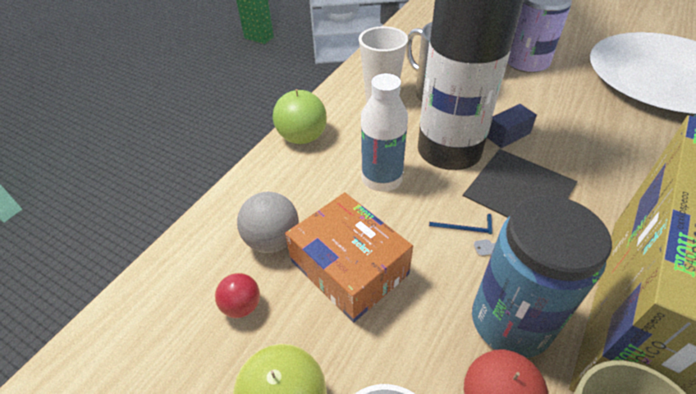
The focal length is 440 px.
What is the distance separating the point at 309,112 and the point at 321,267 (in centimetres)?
23.5

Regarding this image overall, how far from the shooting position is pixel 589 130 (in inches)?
24.30

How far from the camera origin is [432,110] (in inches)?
20.63

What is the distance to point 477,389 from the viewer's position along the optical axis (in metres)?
0.340

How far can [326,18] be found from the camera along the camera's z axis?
222.0 centimetres

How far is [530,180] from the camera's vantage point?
551mm

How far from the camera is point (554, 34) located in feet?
2.196

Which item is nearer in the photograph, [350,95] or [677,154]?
[677,154]

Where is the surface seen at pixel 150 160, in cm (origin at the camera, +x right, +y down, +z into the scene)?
(-79.3, -14.7, 176.2)

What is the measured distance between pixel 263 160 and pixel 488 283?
0.345 metres

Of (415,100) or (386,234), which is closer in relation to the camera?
(386,234)

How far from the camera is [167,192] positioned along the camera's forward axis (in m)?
1.640

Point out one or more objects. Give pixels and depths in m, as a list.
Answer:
- box (350, 254): 0.423 m
- can (538, 34): 0.667 m
- jar (539, 273): 0.311 m
- bottle (383, 135): 0.483 m

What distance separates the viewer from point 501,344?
1.285 feet

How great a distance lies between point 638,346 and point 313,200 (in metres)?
0.355

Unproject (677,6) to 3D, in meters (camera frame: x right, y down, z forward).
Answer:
(0.646, -0.372, 0.860)

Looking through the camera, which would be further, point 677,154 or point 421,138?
point 421,138

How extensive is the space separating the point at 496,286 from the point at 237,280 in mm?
235
